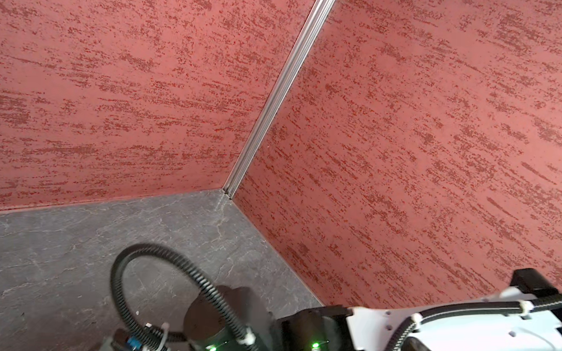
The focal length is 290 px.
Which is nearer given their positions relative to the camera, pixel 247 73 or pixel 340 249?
pixel 247 73

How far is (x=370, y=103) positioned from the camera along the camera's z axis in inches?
30.82

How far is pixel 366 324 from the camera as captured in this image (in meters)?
0.298

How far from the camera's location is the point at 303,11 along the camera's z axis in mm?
803

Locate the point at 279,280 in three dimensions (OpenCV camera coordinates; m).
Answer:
(-0.006, 0.268, 0.776)

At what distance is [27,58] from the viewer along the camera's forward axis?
41.4cm

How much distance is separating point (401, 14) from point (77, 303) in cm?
89.1

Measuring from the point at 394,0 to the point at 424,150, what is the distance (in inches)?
13.71

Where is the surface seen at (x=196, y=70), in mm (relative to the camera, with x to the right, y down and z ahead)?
(-194, -221, 654)

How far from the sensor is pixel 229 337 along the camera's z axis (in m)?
0.243

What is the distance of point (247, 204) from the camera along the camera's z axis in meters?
1.019

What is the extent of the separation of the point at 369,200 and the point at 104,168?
66.2cm

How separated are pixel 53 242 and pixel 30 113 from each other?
222 mm

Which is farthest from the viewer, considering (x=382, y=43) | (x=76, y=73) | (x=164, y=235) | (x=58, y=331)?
(x=382, y=43)

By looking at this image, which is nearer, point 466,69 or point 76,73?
point 76,73

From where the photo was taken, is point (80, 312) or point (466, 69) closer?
point (80, 312)

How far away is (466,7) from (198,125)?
657 mm

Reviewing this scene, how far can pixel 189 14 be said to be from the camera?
0.565 metres

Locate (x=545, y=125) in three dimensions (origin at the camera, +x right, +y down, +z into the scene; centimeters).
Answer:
(50.8, -8.7, 61.1)

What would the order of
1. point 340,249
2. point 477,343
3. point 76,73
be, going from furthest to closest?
point 340,249
point 76,73
point 477,343

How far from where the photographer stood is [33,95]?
445mm

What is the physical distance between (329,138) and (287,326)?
61.0cm

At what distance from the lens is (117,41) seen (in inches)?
19.40
